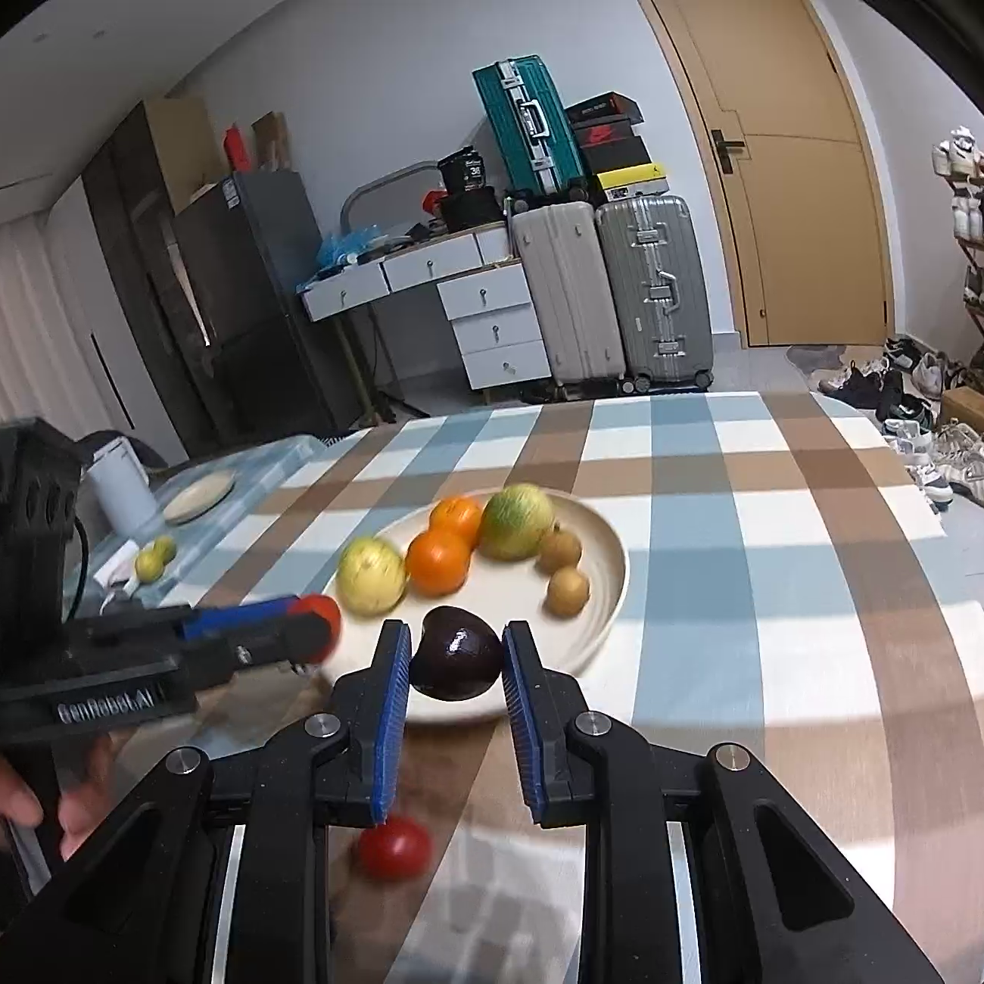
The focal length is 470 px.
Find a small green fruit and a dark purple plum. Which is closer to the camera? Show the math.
Small green fruit: pixel (157, 562), depth ≈ 64.8 cm
Dark purple plum: pixel (459, 667), depth ≈ 11.4 cm
Compare the depths: 11.4 < 64.8
Closer to the camera: dark purple plum
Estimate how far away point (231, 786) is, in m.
0.062
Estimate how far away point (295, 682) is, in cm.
26.3
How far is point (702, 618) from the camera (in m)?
0.213
